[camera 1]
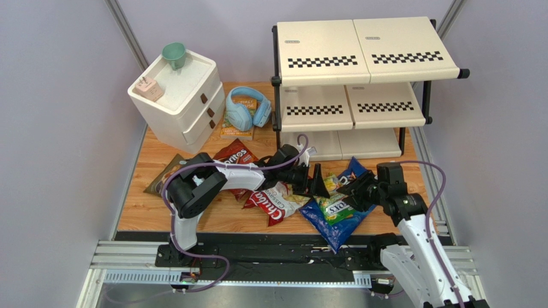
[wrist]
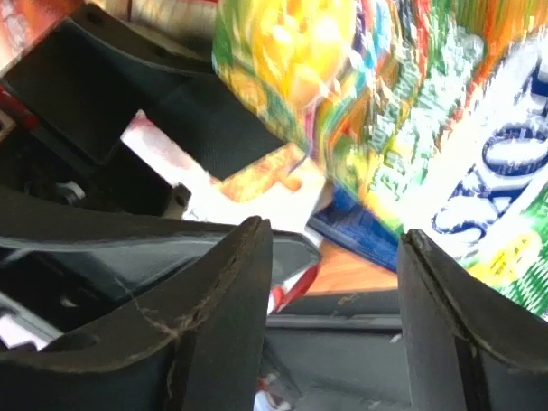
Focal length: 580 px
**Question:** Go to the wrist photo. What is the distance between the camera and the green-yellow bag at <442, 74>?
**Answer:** about 14.2 cm

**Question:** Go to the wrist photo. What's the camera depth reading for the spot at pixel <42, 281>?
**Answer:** about 19.3 cm

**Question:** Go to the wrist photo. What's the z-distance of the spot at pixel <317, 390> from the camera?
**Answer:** about 53.8 cm

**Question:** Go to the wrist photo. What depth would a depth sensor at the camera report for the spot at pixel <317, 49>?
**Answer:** about 16.0 cm

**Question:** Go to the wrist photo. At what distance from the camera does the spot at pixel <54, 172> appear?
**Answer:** about 24.2 cm

